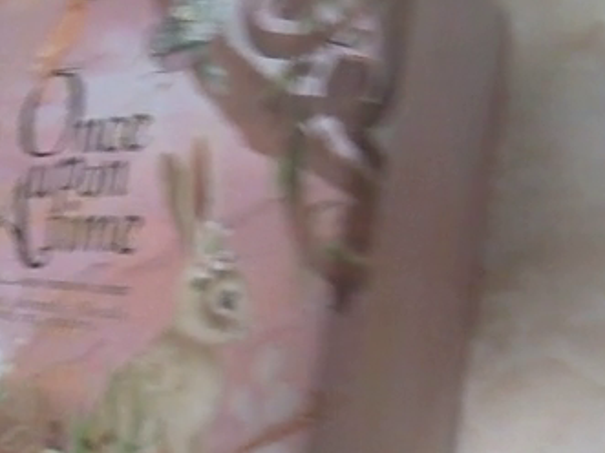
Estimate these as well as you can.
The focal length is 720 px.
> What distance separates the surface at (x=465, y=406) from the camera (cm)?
21.6
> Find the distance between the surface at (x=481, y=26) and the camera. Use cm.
21.6
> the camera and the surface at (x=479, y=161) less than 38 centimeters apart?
yes
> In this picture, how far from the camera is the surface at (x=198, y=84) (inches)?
7.6
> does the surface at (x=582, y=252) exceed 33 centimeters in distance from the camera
no
